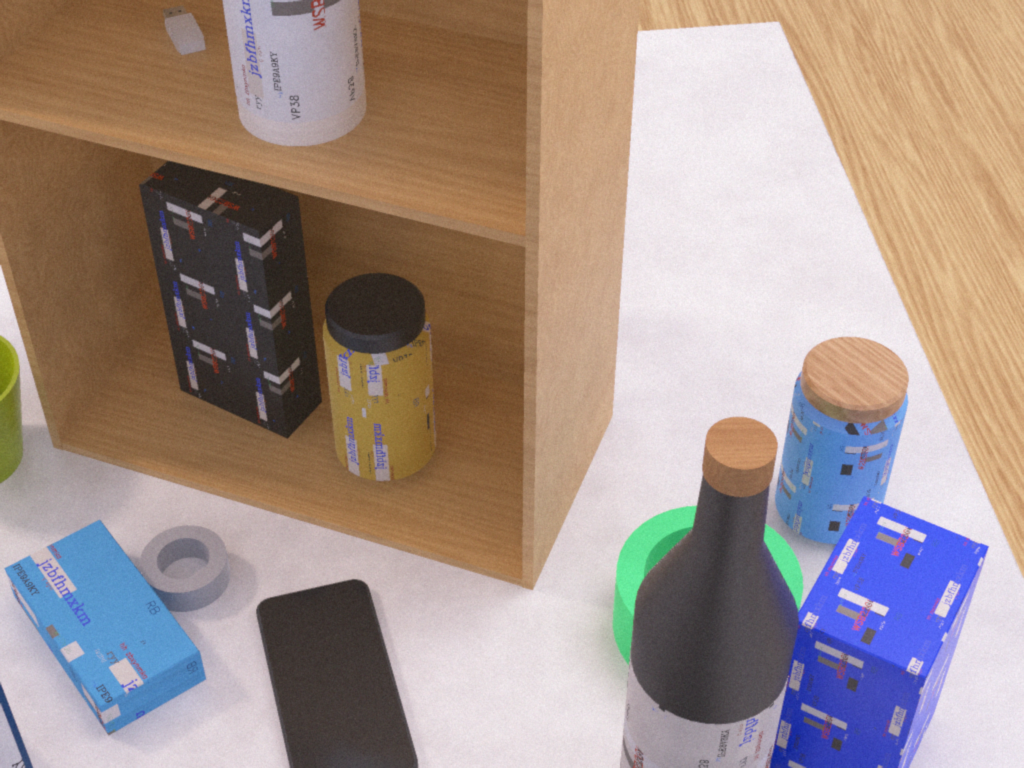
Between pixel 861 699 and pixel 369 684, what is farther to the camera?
pixel 369 684

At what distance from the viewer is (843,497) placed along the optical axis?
98.4cm

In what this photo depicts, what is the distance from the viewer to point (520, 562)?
100.3 centimetres

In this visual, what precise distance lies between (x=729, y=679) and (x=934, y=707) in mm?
238

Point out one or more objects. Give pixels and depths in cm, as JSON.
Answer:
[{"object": "bottle", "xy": [714, 622], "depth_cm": 71.8}, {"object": "USB stick", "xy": [183, 30], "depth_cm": 91.6}]

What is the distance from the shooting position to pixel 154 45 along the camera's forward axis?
91.9 centimetres

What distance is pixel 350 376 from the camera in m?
0.981

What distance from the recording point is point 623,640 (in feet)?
3.123

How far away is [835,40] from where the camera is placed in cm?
300.1

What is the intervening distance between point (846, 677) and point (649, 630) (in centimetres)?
12.2

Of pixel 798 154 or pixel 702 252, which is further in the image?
pixel 798 154

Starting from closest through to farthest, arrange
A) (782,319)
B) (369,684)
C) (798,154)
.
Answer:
(369,684) < (782,319) < (798,154)

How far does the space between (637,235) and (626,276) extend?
0.048m

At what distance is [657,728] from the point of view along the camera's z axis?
2.540 feet

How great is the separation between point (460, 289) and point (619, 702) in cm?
29.5

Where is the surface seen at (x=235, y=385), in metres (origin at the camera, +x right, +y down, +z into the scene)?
(-0.181, 0.001, 1.067)

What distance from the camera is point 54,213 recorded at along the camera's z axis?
39.20 inches

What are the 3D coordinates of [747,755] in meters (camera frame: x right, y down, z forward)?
(0.113, 0.178, 0.781)
